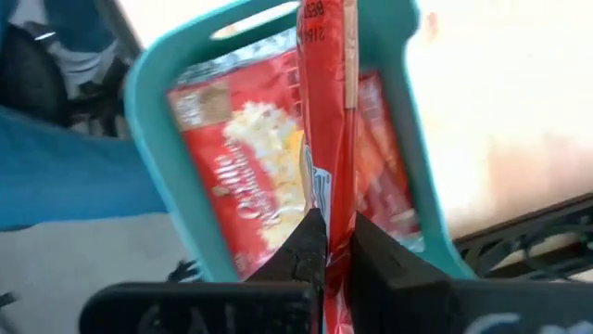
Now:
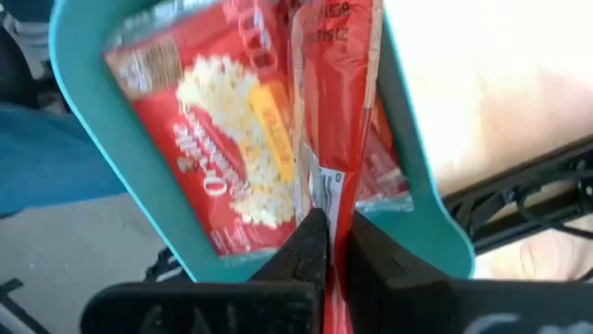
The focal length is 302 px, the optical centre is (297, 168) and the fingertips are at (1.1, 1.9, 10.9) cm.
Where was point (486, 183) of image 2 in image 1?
[494, 229]
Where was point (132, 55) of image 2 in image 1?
[190, 94]
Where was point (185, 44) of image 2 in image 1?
[236, 89]
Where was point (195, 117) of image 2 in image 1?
[237, 151]
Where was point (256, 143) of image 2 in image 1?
[290, 179]
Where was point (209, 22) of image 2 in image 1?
[259, 74]
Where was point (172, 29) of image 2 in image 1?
[226, 76]
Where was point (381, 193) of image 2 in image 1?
[395, 231]
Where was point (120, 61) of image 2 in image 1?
[179, 99]
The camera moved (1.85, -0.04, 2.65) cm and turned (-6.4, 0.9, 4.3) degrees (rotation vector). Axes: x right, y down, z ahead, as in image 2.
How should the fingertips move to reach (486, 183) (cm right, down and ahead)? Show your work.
In image 1: (494, 229)
Lens distortion: small
Corrected for the turn = (494, 229) rotated by (6.4, -0.9, -4.3) degrees = (487, 180)
Disparity in y = 180 - 183 = -3 px, too small to triangulate
Depth ≈ 30.3 cm
Right of the camera ≈ 19.2 cm
Down from the camera ≈ 1.5 cm
Offset = (right, down, depth) - fingertips = (19.2, 1.5, 30.3) - (1.1, 1.9, 10.9) = (18.1, -0.4, 19.4) cm
Between the fingers? no
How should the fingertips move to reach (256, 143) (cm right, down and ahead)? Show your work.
In image 1: (290, 179)
Lens distortion: small
Corrected for the turn = (290, 179) rotated by (6.4, -0.9, -4.3) degrees = (285, 146)
Disparity in x = 285 - 256 = 29 px
Pixels from centre = 285 - 297 = -12 px
Depth = (focal length · move right - pixels from centre · move ahead) / disparity = (302 · 1.85 - (-12) · 2.65) / 29 = (558.7 - (-31.8)) / 29 = 590.5 / 29 = 20.4 cm
Right of the camera = (x - centre x) · depth / focal length = (256 - 297) · 20.4 / 302 = -2.8 cm
Down from the camera = (y - centre y) · depth / focal length = (143 - 168) · 20.4 / 302 = -1.7 cm
Offset = (right, down, depth) - fingertips = (-2.8, -1.7, 20.4) - (1.1, 1.9, 10.9) = (-3.9, -3.6, 9.5) cm
Between the fingers? no
